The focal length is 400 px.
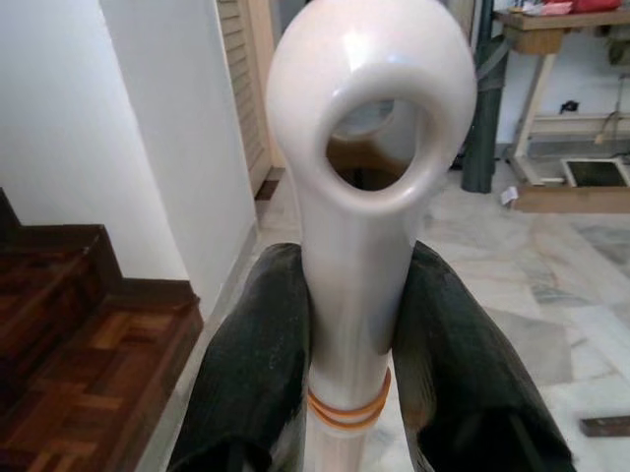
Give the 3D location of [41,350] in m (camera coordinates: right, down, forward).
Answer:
(-0.608, 0.249, 0.871)

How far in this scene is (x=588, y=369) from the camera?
101.5 cm

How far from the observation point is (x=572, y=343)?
42.74 inches

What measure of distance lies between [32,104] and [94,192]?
0.688 feet

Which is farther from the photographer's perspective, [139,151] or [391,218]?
[139,151]

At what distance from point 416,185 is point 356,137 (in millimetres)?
14

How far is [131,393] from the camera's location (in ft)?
2.75

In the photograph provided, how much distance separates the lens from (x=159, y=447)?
0.88 m

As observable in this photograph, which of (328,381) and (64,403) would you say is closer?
(328,381)

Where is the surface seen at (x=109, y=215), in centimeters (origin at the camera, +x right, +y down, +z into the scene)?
(-49.8, -4.9, 94.5)

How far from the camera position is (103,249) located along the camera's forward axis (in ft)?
3.25

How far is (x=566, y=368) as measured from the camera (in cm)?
102.2

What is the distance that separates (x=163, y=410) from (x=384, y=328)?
970 mm

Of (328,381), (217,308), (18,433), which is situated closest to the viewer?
(328,381)

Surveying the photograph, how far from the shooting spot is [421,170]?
6.3cm

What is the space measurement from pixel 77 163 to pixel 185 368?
0.54m

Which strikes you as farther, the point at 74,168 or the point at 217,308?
the point at 217,308

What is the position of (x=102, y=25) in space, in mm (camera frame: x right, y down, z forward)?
(-410, -399, 751)

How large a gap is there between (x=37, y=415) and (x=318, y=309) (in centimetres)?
99.1

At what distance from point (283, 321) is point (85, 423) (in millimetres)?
935

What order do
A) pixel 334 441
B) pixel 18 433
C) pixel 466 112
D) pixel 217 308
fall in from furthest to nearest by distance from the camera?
pixel 217 308 > pixel 18 433 > pixel 334 441 > pixel 466 112

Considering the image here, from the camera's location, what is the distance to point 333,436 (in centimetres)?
11.3

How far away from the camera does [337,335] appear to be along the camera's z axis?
0.08 m
